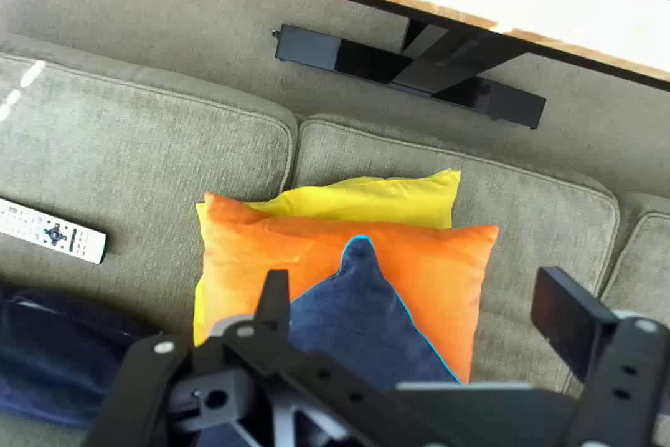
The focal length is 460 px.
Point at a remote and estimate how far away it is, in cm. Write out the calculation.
Position in the image: (10, 218)
Edges: (38, 244), (47, 214)
Span in pixels = √((47 − 38)² + (244 − 214)²) = 31 px
Actual span ≈ 5.1 cm
Depth = focal length × actual span / span in pixels = 460 × 5.1 / 31 = 75.7 cm
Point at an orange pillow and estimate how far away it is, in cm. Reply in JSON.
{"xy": [434, 260], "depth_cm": 56.4}
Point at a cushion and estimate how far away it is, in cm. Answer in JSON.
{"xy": [553, 211], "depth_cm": 74.0}
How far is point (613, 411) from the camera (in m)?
0.079
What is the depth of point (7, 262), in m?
0.738
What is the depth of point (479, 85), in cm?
98.3
